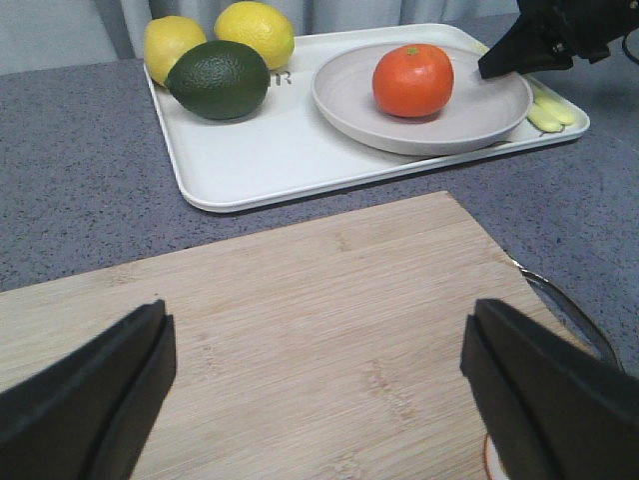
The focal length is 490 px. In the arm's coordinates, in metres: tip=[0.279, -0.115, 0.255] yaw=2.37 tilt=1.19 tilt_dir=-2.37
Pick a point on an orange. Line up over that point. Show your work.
Orange: pixel (413, 77)
Going straight down, the gripper lands: below the picture
Offset right in the picture ≈ 0.087 m
Offset up in the picture ≈ 0.325 m
Picture right, in the arm's axes = (cos(yaw), sin(yaw)) = (cos(2.37), sin(2.37)) = (-0.717, 0.697)
Picture up, in the arm's axes = (-sin(yaw), cos(yaw)) = (-0.697, -0.717)
Move = offset right × picture right + offset up × picture up = 0.087 × (-0.717, 0.697) + 0.325 × (-0.697, -0.717) = (-0.289, -0.172) m
Goal = tip + move = (0.279, -0.115) + (-0.289, -0.172) = (-0.010, -0.287) m
Length of the move = √((-0.289)² + (-0.172)²) = 0.336 m
Lined up already (within 0.02 m)? 0.336 ≥ 0.02, so no
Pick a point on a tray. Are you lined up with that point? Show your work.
Tray: pixel (283, 154)
Going straight down, the gripper lands: below the picture
Offset right in the picture ≈ -0.016 m
Offset up in the picture ≈ 0.273 m
Picture right, in the arm's axes = (cos(yaw), sin(yaw)) = (cos(2.37), sin(2.37)) = (-0.717, 0.697)
Picture up, in the arm's axes = (-sin(yaw), cos(yaw)) = (-0.697, -0.717)
Move = offset right × picture right + offset up × picture up = -0.016 × (-0.717, 0.697) + 0.273 × (-0.697, -0.717) = (-0.179, -0.207) m
Goal = tip + move = (0.279, -0.115) + (-0.179, -0.207) = (0.100, -0.322) m
Length of the move = √((-0.179)² + (-0.207)²) = 0.274 m
Lined up (within 0.02 m)? 0.274 ≥ 0.02, so no
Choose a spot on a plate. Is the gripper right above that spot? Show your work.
Plate: pixel (484, 110)
Going straight down, the gripper lands: below the picture
Offset right in the picture ≈ 0.173 m
Offset up in the picture ≈ 0.363 m
Picture right, in the arm's axes = (cos(yaw), sin(yaw)) = (cos(2.37), sin(2.37)) = (-0.717, 0.697)
Picture up, in the arm's axes = (-sin(yaw), cos(yaw)) = (-0.697, -0.717)
Move = offset right × picture right + offset up × picture up = 0.173 × (-0.717, 0.697) + 0.363 × (-0.697, -0.717) = (-0.377, -0.140) m
Goal = tip + move = (0.279, -0.115) + (-0.377, -0.140) = (-0.098, -0.255) m
Length of the move = √((-0.377)² + (-0.140)²) = 0.402 m
Lined up (within 0.02 m)? 0.402 ≥ 0.02, so no
